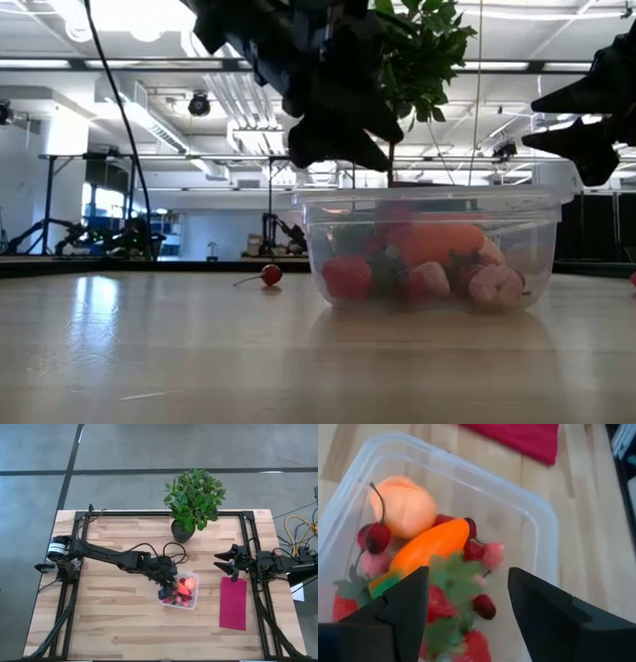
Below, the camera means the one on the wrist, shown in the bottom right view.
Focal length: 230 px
- Compute the distance from the fingertips to the round orange-pink fruit at x=405, y=506. [centimeters] Use a full sentence.
- Distance from the claw tips to the round orange-pink fruit at x=405, y=506 is estimated at 10.8 cm.
